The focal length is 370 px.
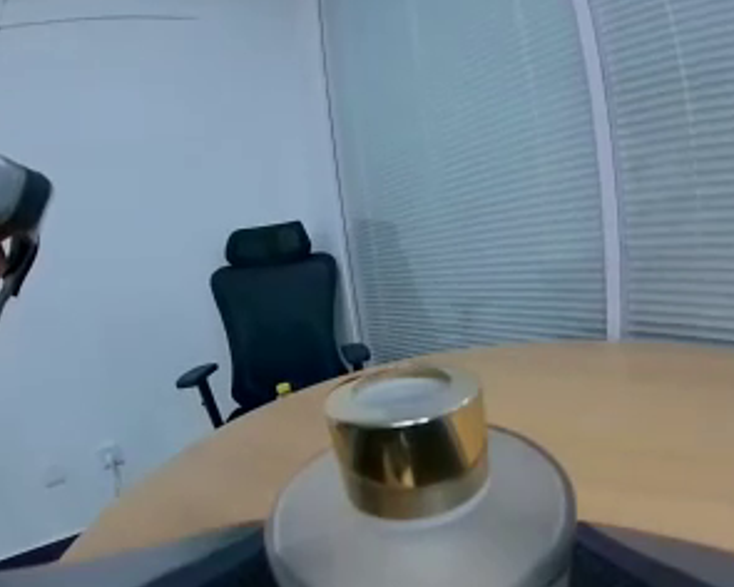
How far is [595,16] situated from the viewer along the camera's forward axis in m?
0.610

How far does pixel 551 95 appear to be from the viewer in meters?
0.743

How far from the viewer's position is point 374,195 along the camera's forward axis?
1363 millimetres

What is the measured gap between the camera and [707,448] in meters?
0.259

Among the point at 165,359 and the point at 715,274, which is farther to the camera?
the point at 165,359

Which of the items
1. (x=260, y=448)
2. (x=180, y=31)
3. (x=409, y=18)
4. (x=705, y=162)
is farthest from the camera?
(x=180, y=31)

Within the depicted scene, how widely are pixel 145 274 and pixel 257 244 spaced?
0.464m

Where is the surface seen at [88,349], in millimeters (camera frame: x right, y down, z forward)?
(-1095, 193, 1320)

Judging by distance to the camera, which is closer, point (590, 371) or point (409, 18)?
point (590, 371)

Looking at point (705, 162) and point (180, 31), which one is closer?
point (705, 162)

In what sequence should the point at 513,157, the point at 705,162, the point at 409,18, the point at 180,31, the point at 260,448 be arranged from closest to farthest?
1. the point at 260,448
2. the point at 705,162
3. the point at 513,157
4. the point at 409,18
5. the point at 180,31

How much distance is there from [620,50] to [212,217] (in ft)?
4.900

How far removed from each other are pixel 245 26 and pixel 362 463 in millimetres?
2052

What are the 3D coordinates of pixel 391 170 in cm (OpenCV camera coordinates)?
(7.8, -41.9, 125.6)

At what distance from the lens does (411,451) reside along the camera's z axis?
6.4 centimetres

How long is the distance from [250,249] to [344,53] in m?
0.864

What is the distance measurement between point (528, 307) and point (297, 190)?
1.193 metres

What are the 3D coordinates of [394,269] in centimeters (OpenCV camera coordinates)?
(9.7, -8.5, 134.8)

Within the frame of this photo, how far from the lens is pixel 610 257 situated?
2.234ft

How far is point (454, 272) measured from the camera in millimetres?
1099

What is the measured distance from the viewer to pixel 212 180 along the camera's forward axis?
1544 millimetres

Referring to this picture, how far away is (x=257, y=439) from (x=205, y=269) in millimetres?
1215

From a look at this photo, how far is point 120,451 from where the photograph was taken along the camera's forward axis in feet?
4.421
